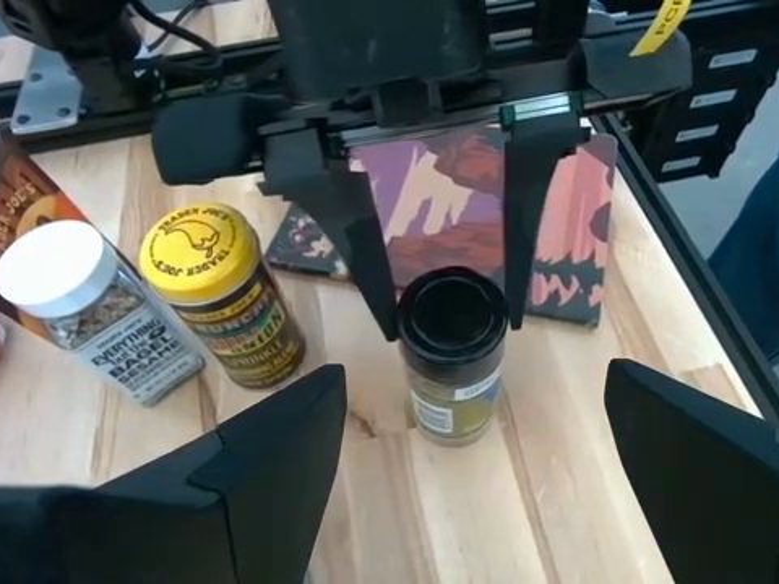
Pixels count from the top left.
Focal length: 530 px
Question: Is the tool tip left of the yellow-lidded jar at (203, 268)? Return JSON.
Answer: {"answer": false}

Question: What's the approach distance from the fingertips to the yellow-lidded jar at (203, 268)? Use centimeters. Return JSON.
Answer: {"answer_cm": 11.4}

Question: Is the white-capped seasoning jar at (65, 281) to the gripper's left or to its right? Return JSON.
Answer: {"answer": "left"}

